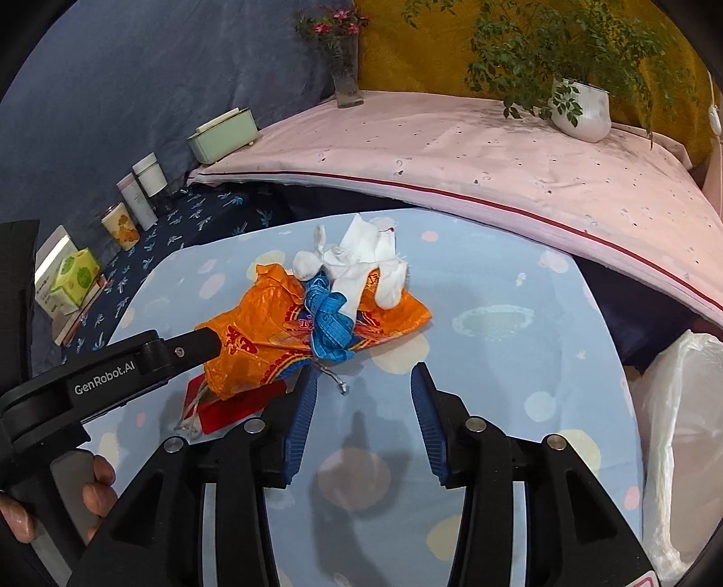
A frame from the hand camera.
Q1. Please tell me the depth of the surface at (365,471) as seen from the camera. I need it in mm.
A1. about 162 mm

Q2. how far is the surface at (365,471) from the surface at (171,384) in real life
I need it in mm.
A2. about 221 mm

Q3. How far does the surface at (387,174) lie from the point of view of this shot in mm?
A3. about 348 mm

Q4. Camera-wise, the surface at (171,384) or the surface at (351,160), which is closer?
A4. the surface at (171,384)

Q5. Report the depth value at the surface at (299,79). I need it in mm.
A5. about 786 mm

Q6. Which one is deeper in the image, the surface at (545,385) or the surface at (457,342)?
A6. the surface at (457,342)

